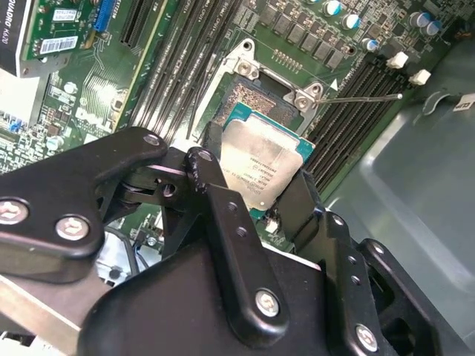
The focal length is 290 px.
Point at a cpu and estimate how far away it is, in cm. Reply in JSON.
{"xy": [263, 159], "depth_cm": 13.8}
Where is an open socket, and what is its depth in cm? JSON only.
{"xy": [252, 97], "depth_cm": 20.6}
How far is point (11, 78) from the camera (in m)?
0.188
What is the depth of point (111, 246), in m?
0.287
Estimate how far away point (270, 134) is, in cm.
13.7
